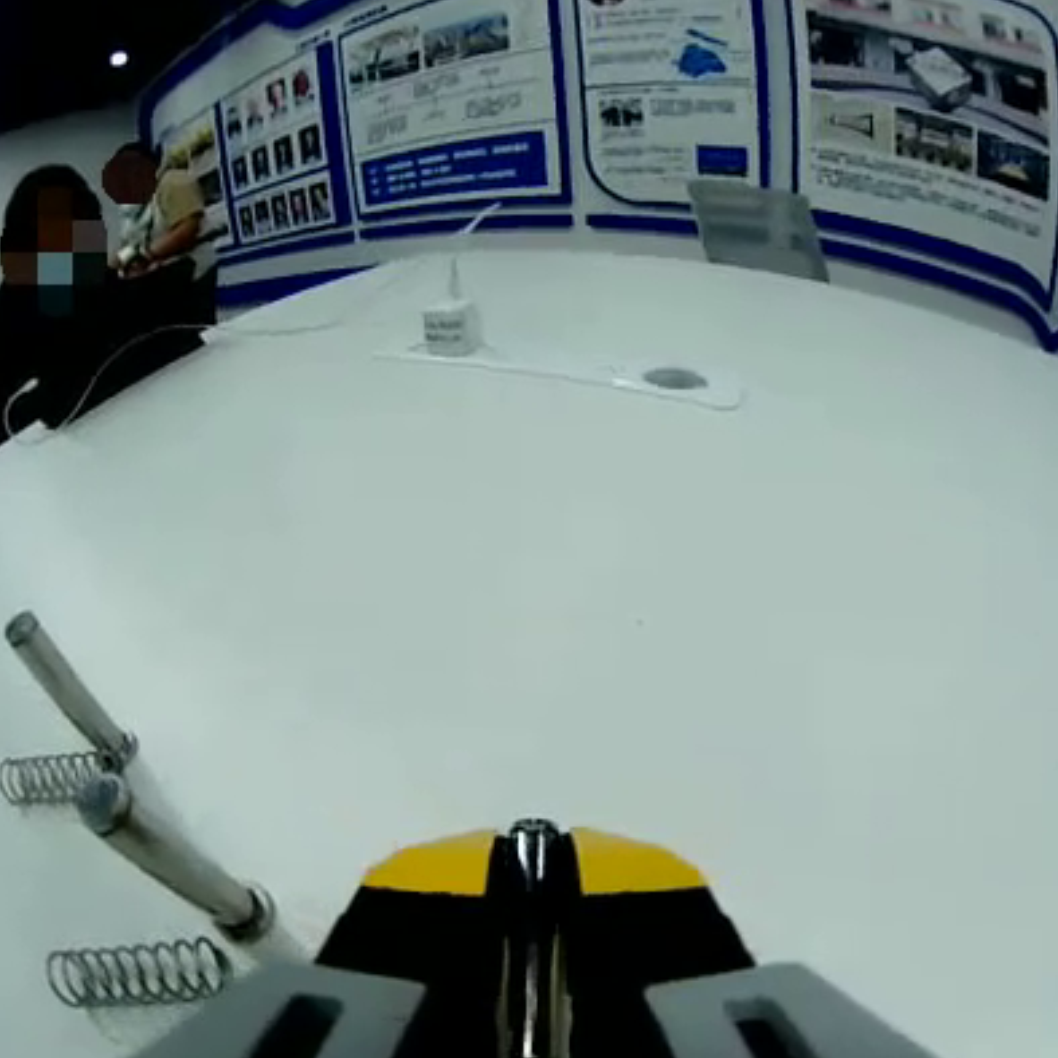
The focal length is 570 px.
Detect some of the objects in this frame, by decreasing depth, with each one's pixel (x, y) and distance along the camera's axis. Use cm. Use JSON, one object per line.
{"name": "information poster board", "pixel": [191, 146], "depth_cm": 246.5}
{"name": "information poster board", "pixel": [277, 124], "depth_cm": 214.3}
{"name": "white power adapter", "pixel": [449, 326], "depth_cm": 38.2}
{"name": "white power strip", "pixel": [672, 382], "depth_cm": 34.2}

